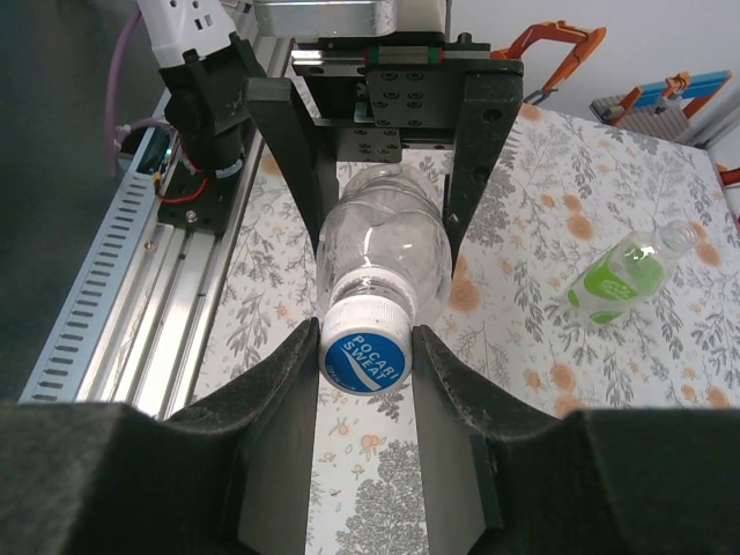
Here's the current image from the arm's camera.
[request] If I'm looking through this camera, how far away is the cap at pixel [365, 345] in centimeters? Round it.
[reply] 13 centimetres.
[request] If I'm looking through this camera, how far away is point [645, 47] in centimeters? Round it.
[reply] 69 centimetres.
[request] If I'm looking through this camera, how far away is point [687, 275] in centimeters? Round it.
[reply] 61 centimetres.
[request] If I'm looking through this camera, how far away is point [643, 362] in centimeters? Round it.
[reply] 53 centimetres.
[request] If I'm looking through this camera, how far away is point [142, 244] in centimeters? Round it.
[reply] 46 centimetres.
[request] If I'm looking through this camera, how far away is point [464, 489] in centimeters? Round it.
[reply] 7 centimetres.
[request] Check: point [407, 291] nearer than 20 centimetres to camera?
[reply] Yes.
